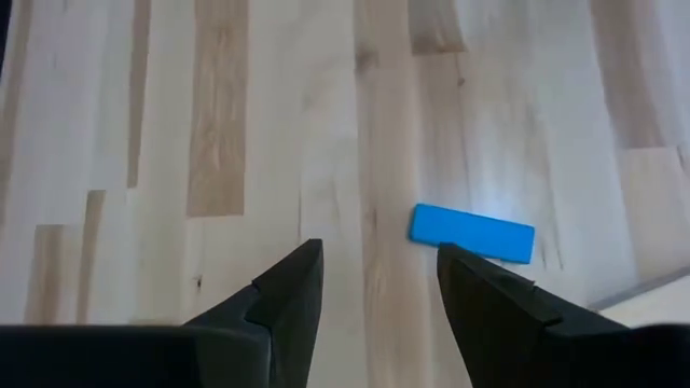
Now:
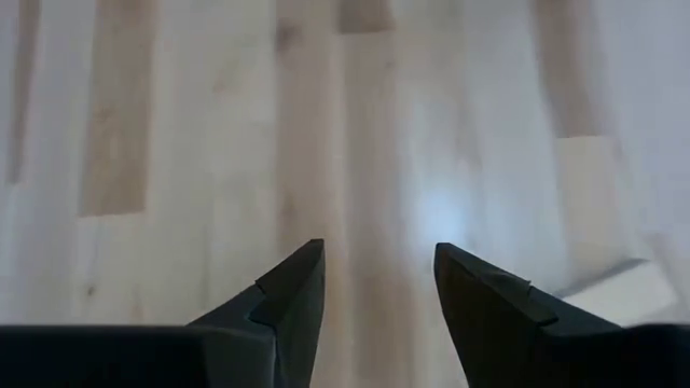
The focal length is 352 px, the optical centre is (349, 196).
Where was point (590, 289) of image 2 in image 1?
[654, 291]
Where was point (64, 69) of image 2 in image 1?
[170, 89]
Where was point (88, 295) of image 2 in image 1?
[198, 288]
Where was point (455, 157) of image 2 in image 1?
[524, 168]
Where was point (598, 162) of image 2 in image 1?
[663, 172]
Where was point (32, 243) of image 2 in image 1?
[149, 239]
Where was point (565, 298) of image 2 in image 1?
[631, 298]
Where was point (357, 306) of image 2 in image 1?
[435, 301]
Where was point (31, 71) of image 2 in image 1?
[143, 91]
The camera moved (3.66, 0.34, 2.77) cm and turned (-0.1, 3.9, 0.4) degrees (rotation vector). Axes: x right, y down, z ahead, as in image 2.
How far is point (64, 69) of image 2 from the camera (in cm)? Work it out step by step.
Match in image 1: (170, 89)
Lens distortion: small
Corrected for the turn = (170, 89) rotated by (0.1, -3.9, -0.4) degrees = (138, 86)
Parallax in x = 138 − 64 = 74 px
Pixels from centre = 138 − 349 = -211 px
Depth = (focal length × move right − pixels from centre × move ahead) ÷ parallax = (352 × 3.66 − (-211) × 2.77) ÷ 74 = (1288.32 − (-584.47)) ÷ 74 = 1872.79 ÷ 74 = 25.3 cm
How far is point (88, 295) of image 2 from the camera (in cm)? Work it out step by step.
Match in image 1: (198, 288)
Lens distortion: small
Corrected for the turn = (198, 288) rotated by (0.1, -3.9, -0.4) degrees = (169, 291)
Parallax in x = 169 − 88 = 81 px
Pixels from centre = 169 − 349 = -180 px
Depth = (focal length × move right − pixels from centre × move ahead) ÷ parallax = (352 × 3.66 − (-180) × 2.77) ÷ 81 = (1288.32 − (-498.6)) ÷ 81 = 1786.92 ÷ 81 = 22.1 cm
